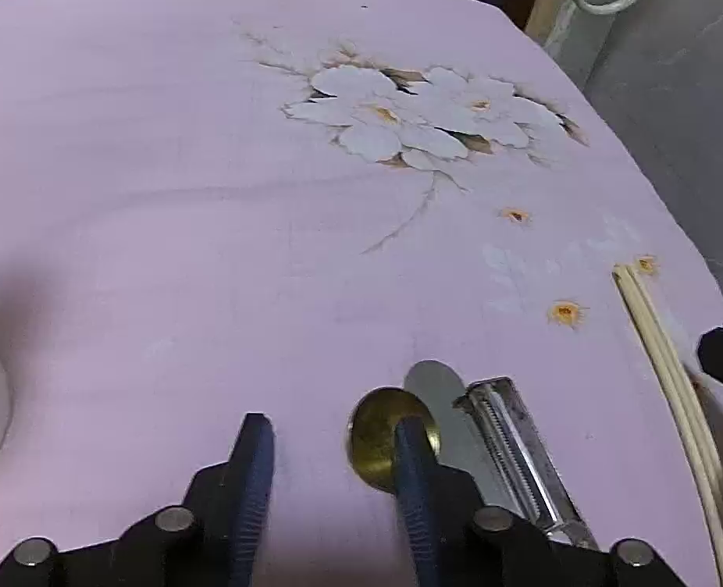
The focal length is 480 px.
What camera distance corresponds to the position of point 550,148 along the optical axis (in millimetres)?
258

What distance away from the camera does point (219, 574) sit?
0.068 meters

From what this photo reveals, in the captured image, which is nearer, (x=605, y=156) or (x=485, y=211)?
(x=485, y=211)

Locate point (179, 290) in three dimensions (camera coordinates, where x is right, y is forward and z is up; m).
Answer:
(-0.060, 0.151, 0.001)

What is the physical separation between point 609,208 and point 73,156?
0.266 m

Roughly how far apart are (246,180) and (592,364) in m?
0.154

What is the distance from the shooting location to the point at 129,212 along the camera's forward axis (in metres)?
0.168

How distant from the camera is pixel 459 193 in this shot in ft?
0.682

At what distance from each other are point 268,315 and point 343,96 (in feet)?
0.503

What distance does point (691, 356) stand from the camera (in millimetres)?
176

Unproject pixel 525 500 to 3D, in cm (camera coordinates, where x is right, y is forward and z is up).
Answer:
(4.9, 12.7, -6.0)

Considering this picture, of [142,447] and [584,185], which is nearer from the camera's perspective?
[142,447]

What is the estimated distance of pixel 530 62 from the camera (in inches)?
13.36

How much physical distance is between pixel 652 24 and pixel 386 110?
75.3 cm

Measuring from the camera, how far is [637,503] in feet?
0.431

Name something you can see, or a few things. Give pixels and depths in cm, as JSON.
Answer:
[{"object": "steel knife", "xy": [439, 388], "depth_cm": 14.6}, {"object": "brass spoon", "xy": [376, 439], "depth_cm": 12.6}, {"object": "pink cloth", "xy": [154, 201], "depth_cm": 17.5}, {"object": "metal peeler", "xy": [521, 450], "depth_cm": 13.7}]

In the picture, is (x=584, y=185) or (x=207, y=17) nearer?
(x=584, y=185)

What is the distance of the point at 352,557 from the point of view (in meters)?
0.109
